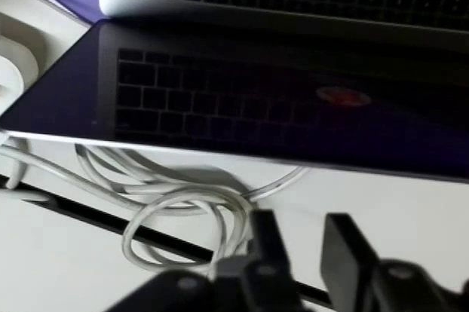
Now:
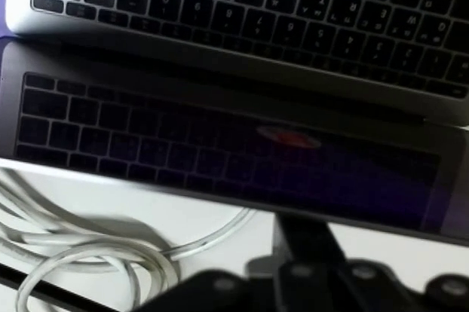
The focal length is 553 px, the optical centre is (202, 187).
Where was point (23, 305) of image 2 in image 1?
[128, 246]
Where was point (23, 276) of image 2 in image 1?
[126, 222]
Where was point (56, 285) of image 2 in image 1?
[152, 228]
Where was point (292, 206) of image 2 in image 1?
moved
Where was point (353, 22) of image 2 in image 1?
out of view
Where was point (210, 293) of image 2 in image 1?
on the gripper
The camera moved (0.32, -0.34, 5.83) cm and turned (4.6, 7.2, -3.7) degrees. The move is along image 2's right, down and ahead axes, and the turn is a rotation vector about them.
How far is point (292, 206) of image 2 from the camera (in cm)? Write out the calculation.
Match in image 1: it moved, so can't triangulate
Depth ≈ 16.3 cm
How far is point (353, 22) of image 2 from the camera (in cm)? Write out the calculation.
Match in image 1: out of view, so can't triangulate
Depth ≈ 33.2 cm
